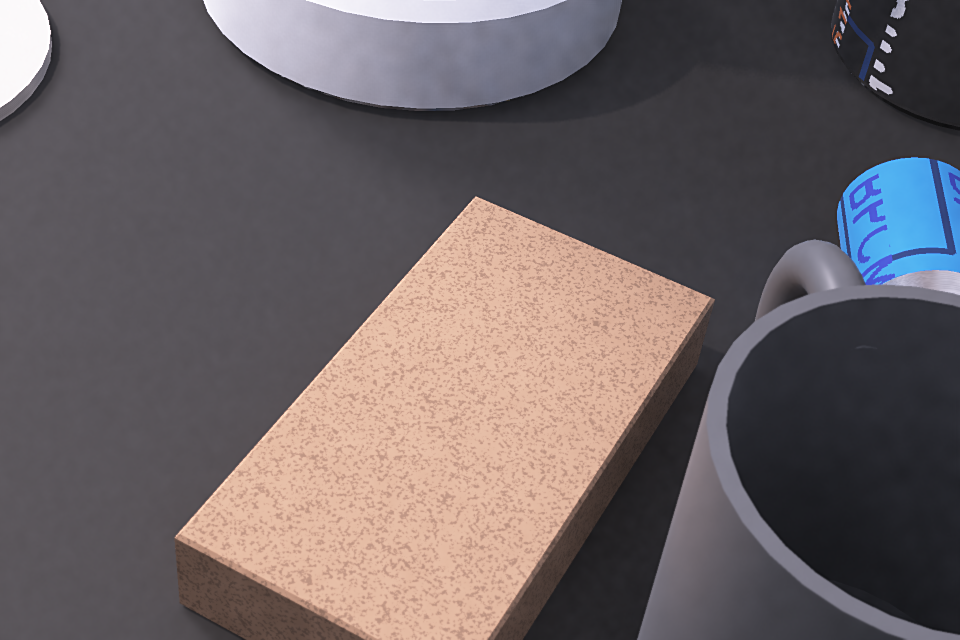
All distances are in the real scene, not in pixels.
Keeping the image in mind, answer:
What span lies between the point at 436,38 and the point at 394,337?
0.103 metres

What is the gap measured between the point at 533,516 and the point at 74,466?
98 millimetres

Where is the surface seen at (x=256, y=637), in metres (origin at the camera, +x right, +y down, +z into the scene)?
(-0.042, 0.060, 0.296)

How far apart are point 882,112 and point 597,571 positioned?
183mm

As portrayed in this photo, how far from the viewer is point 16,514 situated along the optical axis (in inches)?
12.41

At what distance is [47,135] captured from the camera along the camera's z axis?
15.65 inches

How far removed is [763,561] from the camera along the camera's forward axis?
223mm

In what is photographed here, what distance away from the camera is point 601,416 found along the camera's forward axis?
12.49 inches

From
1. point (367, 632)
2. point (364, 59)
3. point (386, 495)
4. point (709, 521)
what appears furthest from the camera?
point (364, 59)

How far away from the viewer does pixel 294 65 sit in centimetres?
41.2

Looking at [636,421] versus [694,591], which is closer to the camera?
[694,591]

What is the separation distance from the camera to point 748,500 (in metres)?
0.228

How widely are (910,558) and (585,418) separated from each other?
6.9cm

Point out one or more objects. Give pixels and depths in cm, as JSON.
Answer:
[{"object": "mug", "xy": [823, 469], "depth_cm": 29.3}]

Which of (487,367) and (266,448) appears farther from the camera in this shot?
(487,367)

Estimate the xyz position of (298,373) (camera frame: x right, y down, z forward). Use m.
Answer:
(-0.040, 0.012, 0.349)

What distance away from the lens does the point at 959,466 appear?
28.3 cm

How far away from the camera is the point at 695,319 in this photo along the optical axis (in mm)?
339
